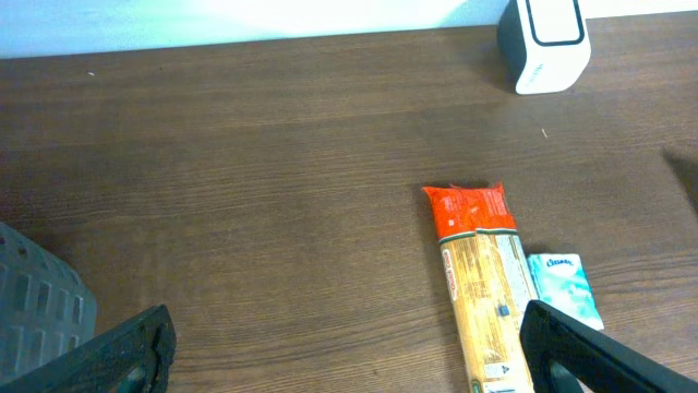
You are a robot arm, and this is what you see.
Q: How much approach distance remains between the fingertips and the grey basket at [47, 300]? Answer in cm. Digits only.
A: 12.7
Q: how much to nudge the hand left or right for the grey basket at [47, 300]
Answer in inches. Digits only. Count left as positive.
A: 8.8
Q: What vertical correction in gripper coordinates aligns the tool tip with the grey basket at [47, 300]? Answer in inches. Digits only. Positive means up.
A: -4.3
